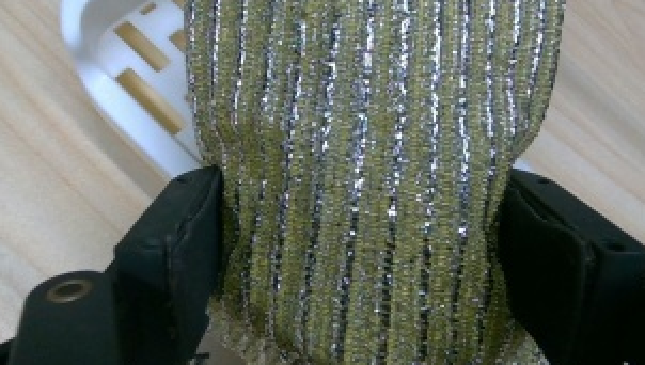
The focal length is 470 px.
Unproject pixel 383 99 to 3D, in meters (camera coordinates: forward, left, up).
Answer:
(0.075, -0.010, 0.014)

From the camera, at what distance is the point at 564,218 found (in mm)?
73

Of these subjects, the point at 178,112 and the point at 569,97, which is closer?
the point at 178,112

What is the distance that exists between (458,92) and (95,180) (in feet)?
0.325

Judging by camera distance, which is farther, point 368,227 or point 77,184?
point 77,184

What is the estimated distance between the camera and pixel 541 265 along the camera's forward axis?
7.5 cm

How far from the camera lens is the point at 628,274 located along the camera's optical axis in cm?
6.4

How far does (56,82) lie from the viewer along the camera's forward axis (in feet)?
0.429

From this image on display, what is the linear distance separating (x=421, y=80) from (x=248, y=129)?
0.031 m

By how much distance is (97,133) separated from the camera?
129 mm

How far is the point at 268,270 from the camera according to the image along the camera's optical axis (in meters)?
0.085

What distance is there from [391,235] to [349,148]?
0.016m

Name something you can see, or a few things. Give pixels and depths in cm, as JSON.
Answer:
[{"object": "striped scouring sponge", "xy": [374, 129], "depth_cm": 7.6}]

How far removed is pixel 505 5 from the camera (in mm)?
79

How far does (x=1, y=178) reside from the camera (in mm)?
122

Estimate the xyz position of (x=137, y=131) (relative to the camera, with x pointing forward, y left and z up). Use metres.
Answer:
(0.116, 0.047, 0.013)

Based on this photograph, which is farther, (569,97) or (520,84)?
(569,97)

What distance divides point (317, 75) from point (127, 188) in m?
0.076
